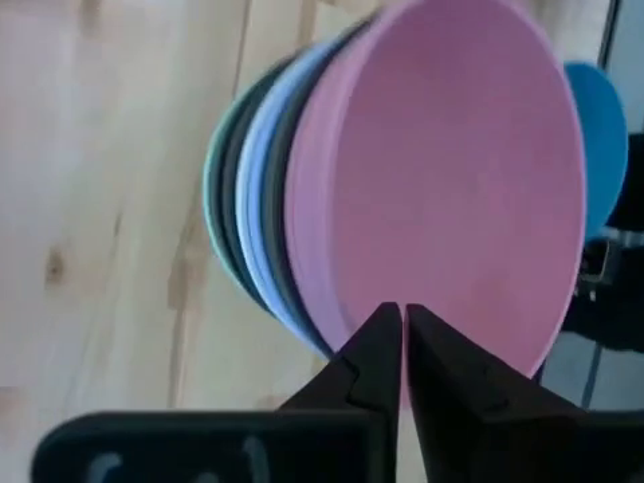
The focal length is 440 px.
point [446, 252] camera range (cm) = 19.2
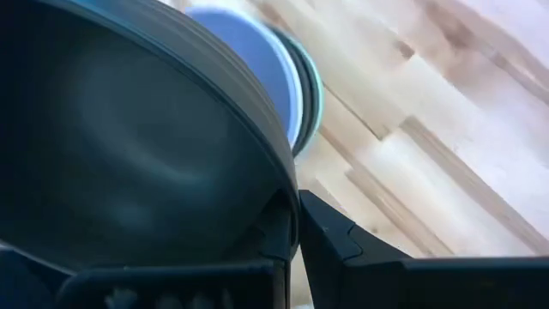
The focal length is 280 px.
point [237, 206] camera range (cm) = 13.8
